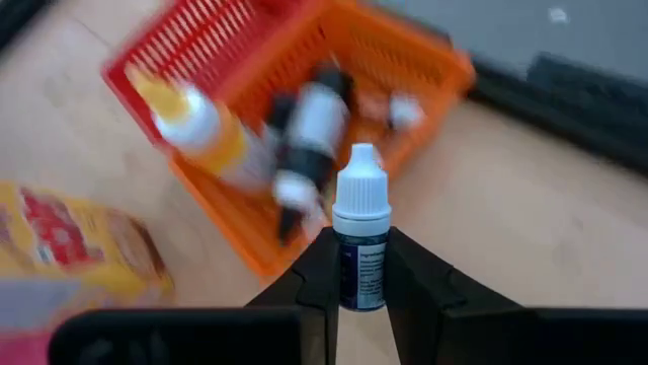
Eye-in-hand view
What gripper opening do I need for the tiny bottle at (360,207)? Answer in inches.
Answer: 0.6
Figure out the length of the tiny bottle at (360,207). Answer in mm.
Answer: 48
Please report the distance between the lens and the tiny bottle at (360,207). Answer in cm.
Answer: 9.2
